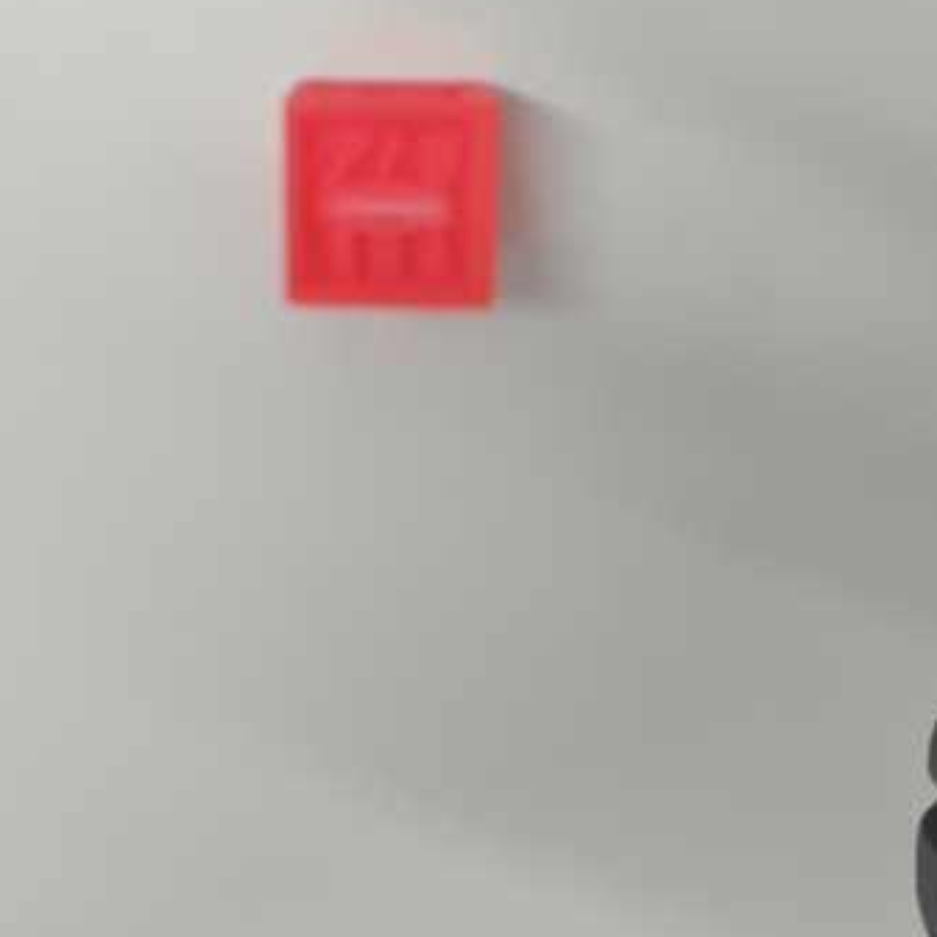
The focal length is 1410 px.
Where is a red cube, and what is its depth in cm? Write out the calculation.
Pixel: (389, 157)
Opposite edges: (393, 85), (393, 305)
Size in the image = 305 - 85 = 220 px
Physical size: about 5.7 cm
Depth = focal length * physical size / size in the image = 1410 * 5.7 / 220 = 36.5 cm
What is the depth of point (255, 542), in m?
0.437
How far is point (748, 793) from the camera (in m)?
0.459
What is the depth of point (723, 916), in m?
0.472
